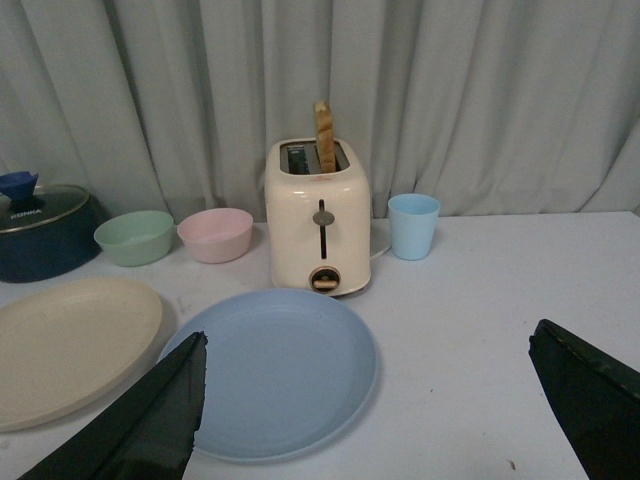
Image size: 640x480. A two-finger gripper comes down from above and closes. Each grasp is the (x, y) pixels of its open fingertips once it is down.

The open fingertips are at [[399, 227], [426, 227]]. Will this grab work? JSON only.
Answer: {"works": false, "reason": "too_narrow"}

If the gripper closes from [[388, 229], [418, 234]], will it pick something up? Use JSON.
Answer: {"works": false, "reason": "finger_hits_object"}

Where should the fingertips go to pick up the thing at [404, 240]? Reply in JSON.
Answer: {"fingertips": [[383, 227], [442, 231]]}

